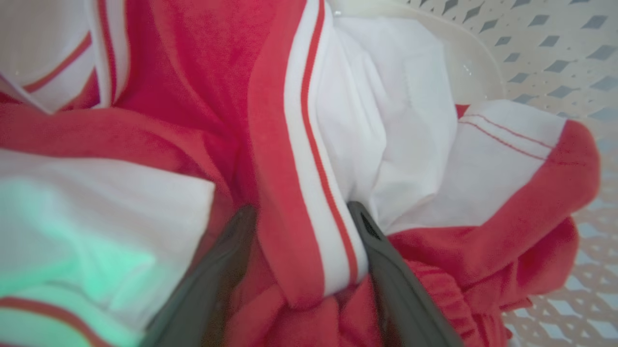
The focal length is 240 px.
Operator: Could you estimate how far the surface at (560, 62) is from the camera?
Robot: 5.8 in from the camera.
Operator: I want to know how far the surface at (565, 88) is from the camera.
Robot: Estimated at 5.9 in.
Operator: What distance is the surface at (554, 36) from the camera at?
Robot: The camera is 5.6 in from the surface at (554, 36).
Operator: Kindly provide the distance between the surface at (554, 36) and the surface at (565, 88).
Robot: My estimate is 1.4 in.
